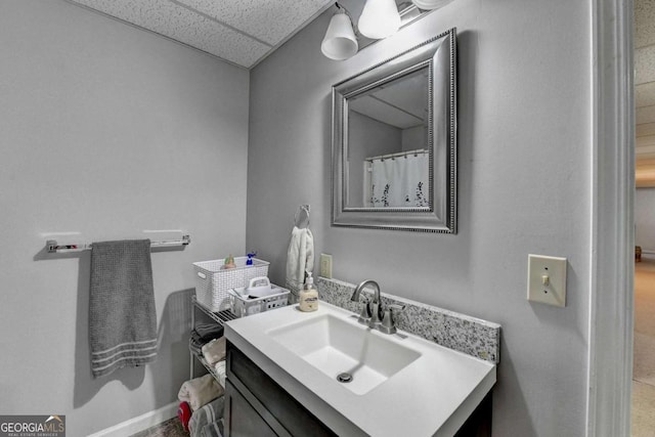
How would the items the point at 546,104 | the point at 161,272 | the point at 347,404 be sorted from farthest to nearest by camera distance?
the point at 161,272 → the point at 546,104 → the point at 347,404

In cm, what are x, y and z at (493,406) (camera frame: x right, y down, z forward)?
(46, 52, 79)

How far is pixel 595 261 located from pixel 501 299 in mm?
227

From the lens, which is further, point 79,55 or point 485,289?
point 79,55

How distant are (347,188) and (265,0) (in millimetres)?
918

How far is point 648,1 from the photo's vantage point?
3.13 ft

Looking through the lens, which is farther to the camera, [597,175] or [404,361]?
[404,361]

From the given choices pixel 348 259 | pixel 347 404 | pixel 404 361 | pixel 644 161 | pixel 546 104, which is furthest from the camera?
pixel 644 161

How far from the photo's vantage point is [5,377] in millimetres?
1187

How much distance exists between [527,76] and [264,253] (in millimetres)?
1451

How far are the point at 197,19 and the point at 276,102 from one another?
528mm

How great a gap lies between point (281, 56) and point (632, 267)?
66.3 inches

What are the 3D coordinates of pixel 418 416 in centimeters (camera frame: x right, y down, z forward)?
(18, 40, 57)

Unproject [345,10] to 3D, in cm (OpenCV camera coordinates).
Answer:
(7, -81, 111)

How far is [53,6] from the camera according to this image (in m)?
1.27

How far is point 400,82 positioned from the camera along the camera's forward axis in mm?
1011

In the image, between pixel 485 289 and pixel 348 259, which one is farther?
pixel 348 259

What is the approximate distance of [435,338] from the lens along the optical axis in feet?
2.89

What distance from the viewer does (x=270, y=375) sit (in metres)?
0.78

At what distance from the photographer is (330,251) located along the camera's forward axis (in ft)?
4.24

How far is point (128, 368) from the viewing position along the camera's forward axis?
147 cm

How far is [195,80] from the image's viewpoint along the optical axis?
167 cm

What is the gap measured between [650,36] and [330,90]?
4.30 feet
